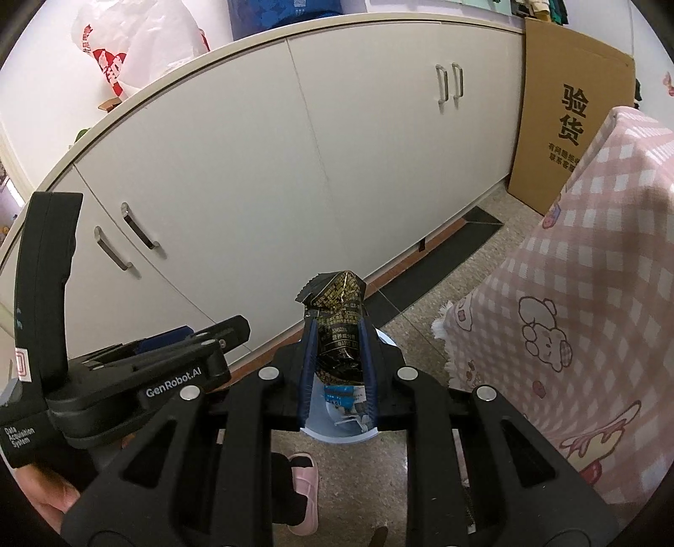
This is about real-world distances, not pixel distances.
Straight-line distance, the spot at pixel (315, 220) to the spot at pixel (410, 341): 45.8 centimetres.
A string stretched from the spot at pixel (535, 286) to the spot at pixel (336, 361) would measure 17.1 centimetres.
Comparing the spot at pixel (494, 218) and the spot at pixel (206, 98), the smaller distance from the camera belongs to the spot at pixel (206, 98).
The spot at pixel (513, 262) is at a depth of 20.6 centimetres.
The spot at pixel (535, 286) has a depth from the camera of 16.6 centimetres.
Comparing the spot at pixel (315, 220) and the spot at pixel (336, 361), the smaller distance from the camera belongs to the spot at pixel (336, 361).
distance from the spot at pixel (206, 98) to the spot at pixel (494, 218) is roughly 108.4 centimetres
